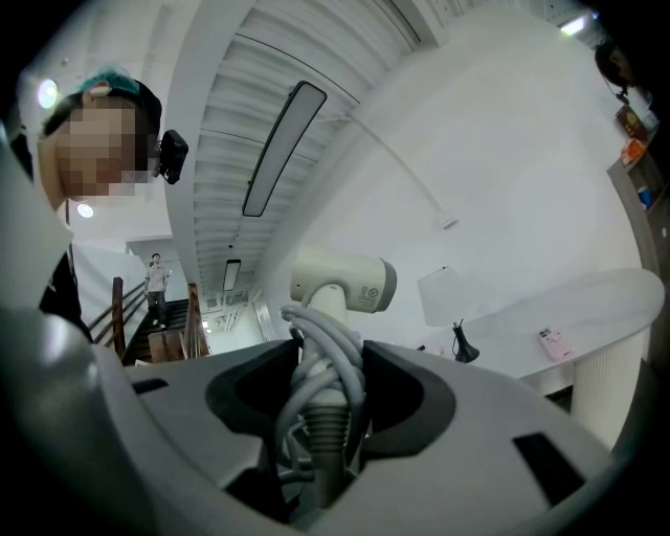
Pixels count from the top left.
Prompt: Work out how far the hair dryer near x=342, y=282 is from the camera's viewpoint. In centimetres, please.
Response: Approximately 14.9 centimetres.

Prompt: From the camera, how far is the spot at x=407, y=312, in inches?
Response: Approximately 38.1 inches.

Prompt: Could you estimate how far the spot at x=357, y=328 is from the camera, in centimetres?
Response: Approximately 127.1 centimetres.

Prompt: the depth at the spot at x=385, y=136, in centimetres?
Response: Approximately 89.6 centimetres.

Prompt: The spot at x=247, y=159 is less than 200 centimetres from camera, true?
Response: Yes.

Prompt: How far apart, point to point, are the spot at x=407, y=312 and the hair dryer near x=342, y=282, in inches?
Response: Approximately 39.0 inches.

